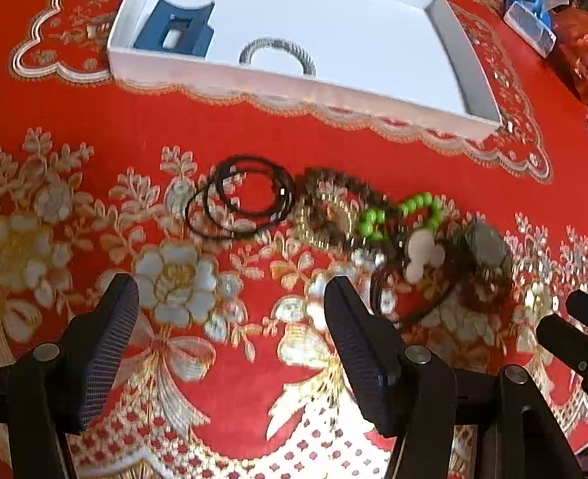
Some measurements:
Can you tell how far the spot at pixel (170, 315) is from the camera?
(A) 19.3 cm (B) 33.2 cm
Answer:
(A)
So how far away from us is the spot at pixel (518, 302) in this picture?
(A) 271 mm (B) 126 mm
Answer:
(A)
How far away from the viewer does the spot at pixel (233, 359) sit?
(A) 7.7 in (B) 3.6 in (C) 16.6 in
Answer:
(A)
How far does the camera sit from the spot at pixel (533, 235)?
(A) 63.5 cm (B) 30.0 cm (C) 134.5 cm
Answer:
(B)
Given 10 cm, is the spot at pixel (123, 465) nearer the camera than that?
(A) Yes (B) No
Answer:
(B)
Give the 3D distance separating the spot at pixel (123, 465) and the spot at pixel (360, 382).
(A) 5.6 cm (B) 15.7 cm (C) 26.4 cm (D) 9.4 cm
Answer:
(B)
